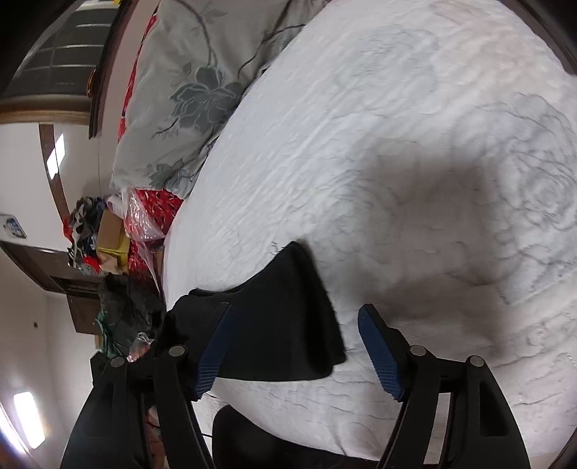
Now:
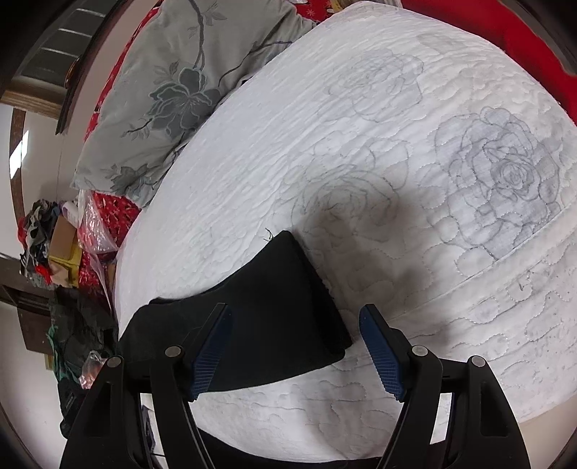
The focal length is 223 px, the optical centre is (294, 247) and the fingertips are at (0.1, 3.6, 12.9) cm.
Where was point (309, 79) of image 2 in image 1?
[320, 68]
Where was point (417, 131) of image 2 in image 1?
[431, 129]
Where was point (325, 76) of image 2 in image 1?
[334, 63]
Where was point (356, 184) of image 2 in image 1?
[361, 195]
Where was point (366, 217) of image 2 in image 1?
[370, 233]
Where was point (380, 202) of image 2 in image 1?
[385, 217]
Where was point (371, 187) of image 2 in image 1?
[376, 199]
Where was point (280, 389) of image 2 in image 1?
[288, 385]
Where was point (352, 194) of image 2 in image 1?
[357, 206]
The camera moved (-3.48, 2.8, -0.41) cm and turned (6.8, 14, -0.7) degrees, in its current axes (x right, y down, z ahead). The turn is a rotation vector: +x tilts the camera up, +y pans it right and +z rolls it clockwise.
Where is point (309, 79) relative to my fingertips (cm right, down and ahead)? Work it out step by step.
Same point in image 1: (320, 68)
Lens distortion: too large to triangulate
Estimated depth ≈ 20.5 cm
Right of the camera ≈ 1.8 cm
Down from the camera ≈ -19.6 cm
Offset = (right, down, depth) - fingertips = (1.8, -19.6, 20.5) - (0.1, 3.6, 12.9) = (1.7, -23.2, 7.6) cm
Between the fingers? no
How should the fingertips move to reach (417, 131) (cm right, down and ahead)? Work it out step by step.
Same point in image 1: (431, 129)
Lens distortion: noticeable, but triangulation still works here
With the camera's turn undone = (431, 129) rotated by (-6.8, -14, 0.7) degrees = (361, 172)
Shift in x = 361 - 417 = -56 px
Pixels from centre = 361 - 294 = 67 px
Depth = (focal length * move right - pixels from centre * move ahead) / shift = (223 * (-3.48) - 67 * (-0.41)) / (-56) = (-776.04 - (-27.47)) / (-56) = -748.57 / (-56) = 13.4 cm
Right of the camera ≈ 9.4 cm
Down from the camera ≈ -8.9 cm
Offset = (right, down, depth) - fingertips = (9.4, -8.9, 13.4) - (0.1, 3.6, 12.9) = (9.3, -12.5, 0.5) cm
Between the fingers? no
